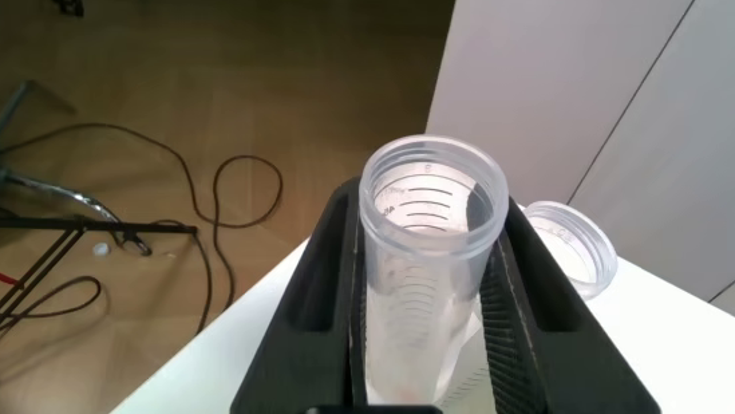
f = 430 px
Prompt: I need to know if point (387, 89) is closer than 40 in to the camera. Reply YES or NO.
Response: NO

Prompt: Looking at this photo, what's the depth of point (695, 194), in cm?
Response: 89.8 cm

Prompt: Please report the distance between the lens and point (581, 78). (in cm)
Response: 85.5 cm

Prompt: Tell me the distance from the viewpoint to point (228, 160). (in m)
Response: 1.462 m

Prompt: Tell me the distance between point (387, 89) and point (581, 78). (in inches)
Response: 42.8 in

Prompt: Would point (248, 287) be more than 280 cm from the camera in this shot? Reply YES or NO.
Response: NO

